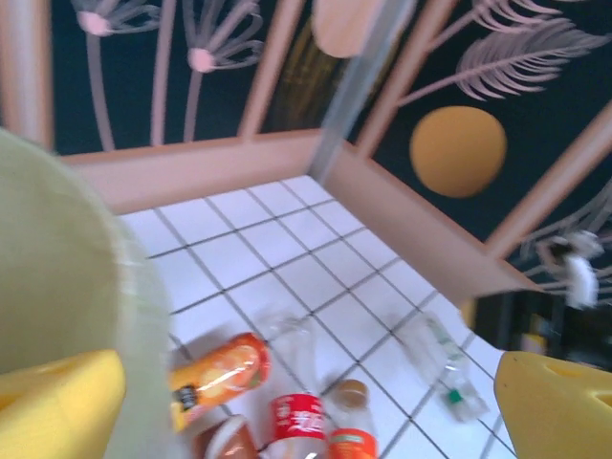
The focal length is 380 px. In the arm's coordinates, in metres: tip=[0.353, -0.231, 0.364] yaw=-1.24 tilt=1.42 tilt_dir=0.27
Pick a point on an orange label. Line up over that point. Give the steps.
Orange label: pixel (349, 444)
Where the gripper would land: below the picture
Gap right in the picture: about 0.165 m
Gap up in the picture: about 0.135 m
Picture right, in the arm's axes = (cos(yaw), sin(yaw)) = (cos(-1.24), sin(-1.24)) = (0.325, -0.946)
Picture up, in the arm's axes = (-sin(yaw), cos(yaw)) = (0.946, 0.325)
Move = gap right * picture right + gap up * picture up = 0.165 * (0.325, -0.946) + 0.135 * (0.946, 0.325) = (0.181, -0.112) m
Goal = tip + move = (0.353, -0.231) + (0.181, -0.112) = (0.534, -0.343) m
Distance to move = sqrt(0.181^2 + (-0.112)^2) = 0.213 m
Lined up already (within 0.02 m)? 0.213 >= 0.02, so no
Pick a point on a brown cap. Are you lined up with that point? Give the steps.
Brown cap: pixel (351, 391)
Where the gripper would land: below the picture
Gap right in the picture: about 0.180 m
Gap up in the picture: about 0.206 m
Picture right, in the arm's axes = (cos(yaw), sin(yaw)) = (cos(-1.24), sin(-1.24)) = (0.325, -0.946)
Picture up, in the arm's axes = (-sin(yaw), cos(yaw)) = (0.946, 0.325)
Move = gap right * picture right + gap up * picture up = 0.180 * (0.325, -0.946) + 0.206 * (0.946, 0.325) = (0.253, -0.103) m
Goal = tip + move = (0.353, -0.231) + (0.253, -0.103) = (0.606, -0.334) m
Distance to move = sqrt(0.253^2 + (-0.103)^2) = 0.273 m
Lined up (within 0.02 m)? 0.273 >= 0.02, so no
